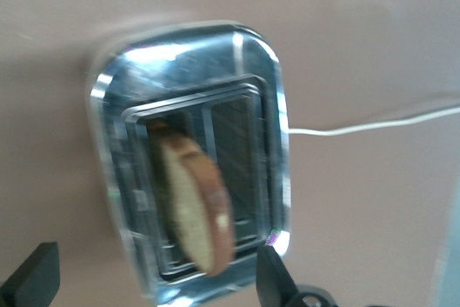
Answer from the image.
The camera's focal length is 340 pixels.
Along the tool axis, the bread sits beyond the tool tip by 7 centimeters.
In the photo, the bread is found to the right of the gripper.
